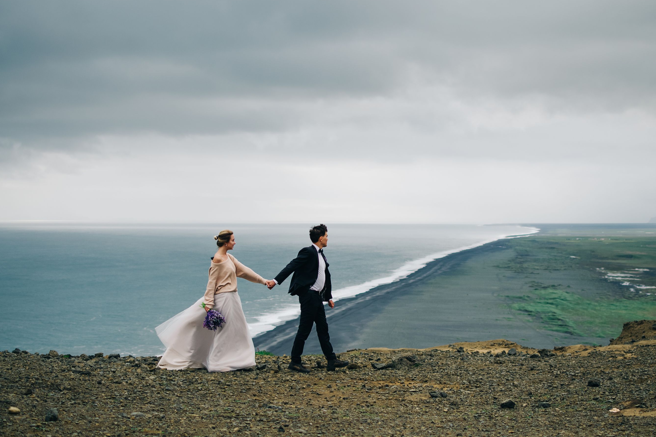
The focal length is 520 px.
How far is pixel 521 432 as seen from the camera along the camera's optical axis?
6.71 metres

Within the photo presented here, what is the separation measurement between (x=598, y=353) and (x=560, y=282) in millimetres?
33506

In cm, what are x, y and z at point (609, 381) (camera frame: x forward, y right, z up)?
(921, 501, -290)

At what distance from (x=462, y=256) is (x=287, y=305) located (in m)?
44.0

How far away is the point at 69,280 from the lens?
59.7 metres

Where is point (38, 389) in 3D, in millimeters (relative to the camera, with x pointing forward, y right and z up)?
(7572, -4294, -2549)

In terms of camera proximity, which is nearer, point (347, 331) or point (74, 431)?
point (74, 431)

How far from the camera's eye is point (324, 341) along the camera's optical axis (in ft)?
32.6

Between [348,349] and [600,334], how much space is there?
12.0 meters

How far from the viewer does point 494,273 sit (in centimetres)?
4970

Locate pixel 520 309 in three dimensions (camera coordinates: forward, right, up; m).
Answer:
(30.25, 11.20, -5.34)

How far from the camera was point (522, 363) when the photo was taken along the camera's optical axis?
11218mm

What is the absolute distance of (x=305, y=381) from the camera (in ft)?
30.8

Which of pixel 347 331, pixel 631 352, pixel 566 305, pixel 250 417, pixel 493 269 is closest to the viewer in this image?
pixel 250 417

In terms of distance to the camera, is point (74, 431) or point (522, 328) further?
point (522, 328)

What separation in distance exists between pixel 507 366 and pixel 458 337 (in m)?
12.0

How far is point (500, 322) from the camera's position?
2597cm

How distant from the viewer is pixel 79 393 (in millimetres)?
7658

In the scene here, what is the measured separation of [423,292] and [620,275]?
73.9 ft

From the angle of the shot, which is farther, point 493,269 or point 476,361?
point 493,269

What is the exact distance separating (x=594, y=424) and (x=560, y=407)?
1.10m

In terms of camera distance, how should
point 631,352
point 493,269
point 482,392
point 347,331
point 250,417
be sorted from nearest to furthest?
1. point 250,417
2. point 482,392
3. point 631,352
4. point 347,331
5. point 493,269

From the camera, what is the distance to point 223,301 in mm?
9594
